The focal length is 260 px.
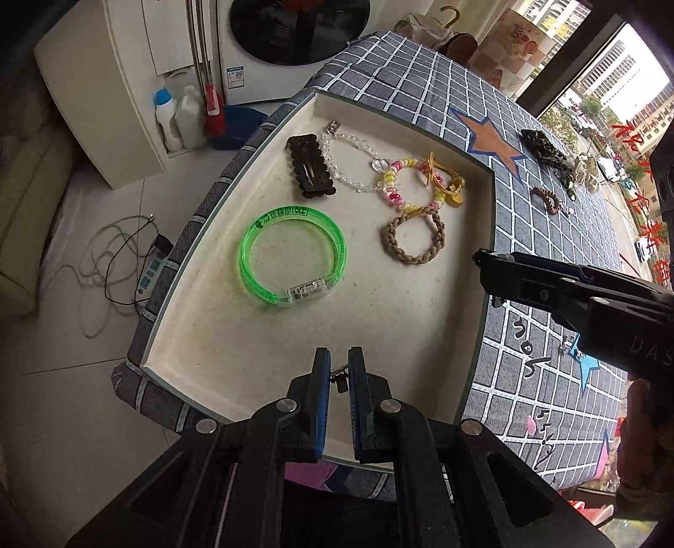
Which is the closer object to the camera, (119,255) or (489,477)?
(489,477)

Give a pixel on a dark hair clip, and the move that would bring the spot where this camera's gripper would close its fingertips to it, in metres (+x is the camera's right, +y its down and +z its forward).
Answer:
(311, 166), offset (-0.026, -0.144, 0.085)

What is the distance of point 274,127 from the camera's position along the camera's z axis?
22.7 centimetres

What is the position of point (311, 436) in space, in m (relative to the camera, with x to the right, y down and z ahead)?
(-0.008, 0.042, 0.064)

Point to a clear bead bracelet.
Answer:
(350,162)

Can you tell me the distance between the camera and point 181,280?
0.149m

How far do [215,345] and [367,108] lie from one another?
0.855ft

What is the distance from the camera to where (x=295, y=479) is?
0.155 meters

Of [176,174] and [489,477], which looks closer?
[489,477]

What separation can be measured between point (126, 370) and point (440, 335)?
0.259m

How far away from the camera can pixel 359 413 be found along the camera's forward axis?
0.242 ft

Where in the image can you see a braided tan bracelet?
(415,236)

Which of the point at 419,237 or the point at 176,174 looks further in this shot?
the point at 176,174

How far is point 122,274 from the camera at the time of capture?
660 mm

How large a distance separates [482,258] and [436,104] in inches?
12.76

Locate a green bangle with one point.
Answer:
(293, 253)

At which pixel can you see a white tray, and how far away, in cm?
[379, 321], 19.3 cm

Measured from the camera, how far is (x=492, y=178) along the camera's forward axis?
0.744 ft

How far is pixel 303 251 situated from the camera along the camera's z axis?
19.7 cm

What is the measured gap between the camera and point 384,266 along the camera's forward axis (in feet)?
0.673

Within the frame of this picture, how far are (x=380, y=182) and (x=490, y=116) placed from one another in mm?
339

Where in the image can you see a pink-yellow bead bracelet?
(411, 184)

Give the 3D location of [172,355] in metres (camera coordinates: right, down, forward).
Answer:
(-0.122, 0.049, 0.156)
